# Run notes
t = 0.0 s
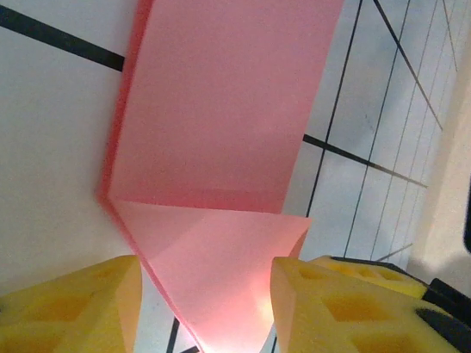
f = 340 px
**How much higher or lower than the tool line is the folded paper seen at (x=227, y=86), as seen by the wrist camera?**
Up 1.5 inches.

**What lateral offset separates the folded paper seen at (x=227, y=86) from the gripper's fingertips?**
Right 0.3 inches.

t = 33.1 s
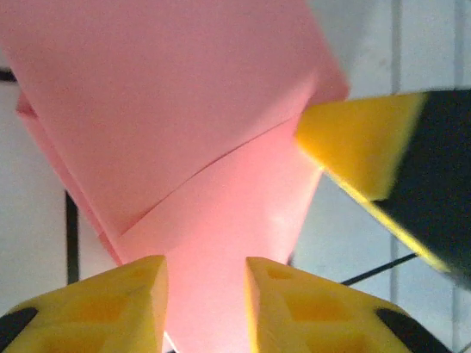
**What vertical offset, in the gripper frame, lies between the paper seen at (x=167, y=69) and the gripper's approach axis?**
Up 1.9 inches.

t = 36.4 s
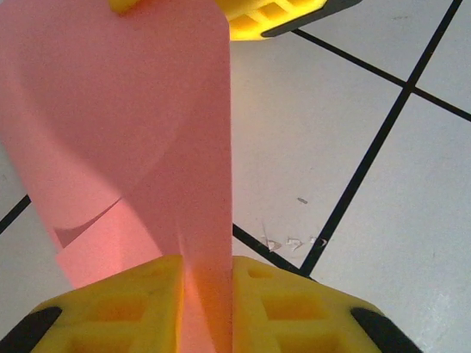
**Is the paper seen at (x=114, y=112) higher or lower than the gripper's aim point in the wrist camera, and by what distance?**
Up 1.2 inches.

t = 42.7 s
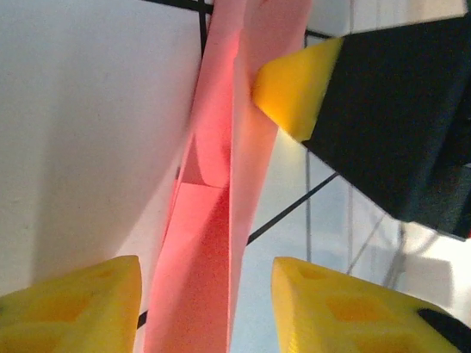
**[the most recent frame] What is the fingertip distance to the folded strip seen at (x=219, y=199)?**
About 1.7 inches.

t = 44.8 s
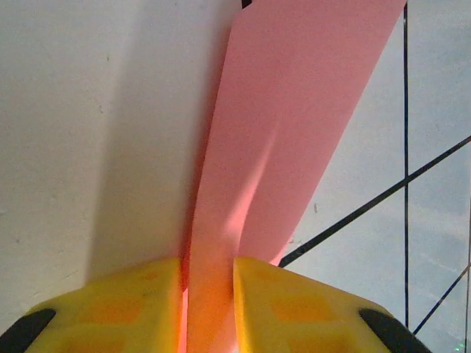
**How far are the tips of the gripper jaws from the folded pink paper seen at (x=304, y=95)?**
About 2.5 inches.

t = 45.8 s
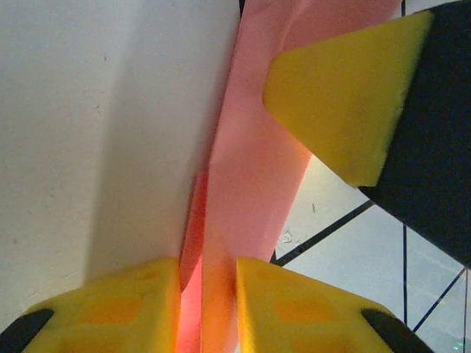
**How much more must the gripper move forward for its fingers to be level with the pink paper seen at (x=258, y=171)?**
About 0.9 inches.

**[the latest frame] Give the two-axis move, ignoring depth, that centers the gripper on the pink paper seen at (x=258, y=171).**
Right 0.6 inches, up 0.8 inches.

